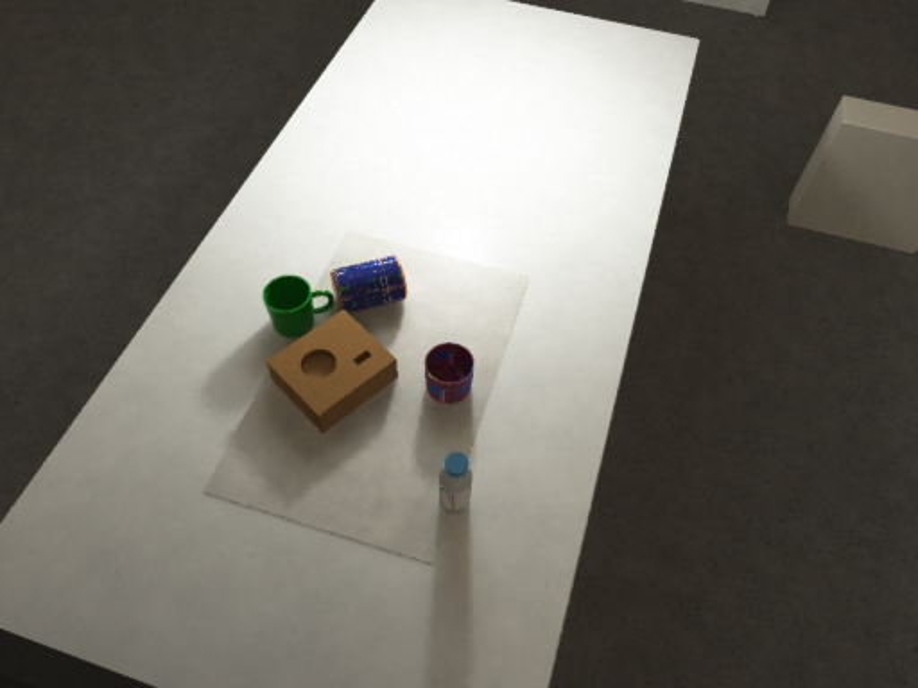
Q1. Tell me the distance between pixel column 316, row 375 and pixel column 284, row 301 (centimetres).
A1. 16.7 cm

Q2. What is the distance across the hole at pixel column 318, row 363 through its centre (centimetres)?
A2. 5.3 cm

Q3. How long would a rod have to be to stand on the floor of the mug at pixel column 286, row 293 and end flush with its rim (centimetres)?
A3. 6.8 cm

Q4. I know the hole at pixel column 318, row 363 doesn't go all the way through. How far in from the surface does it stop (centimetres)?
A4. 1.7 cm

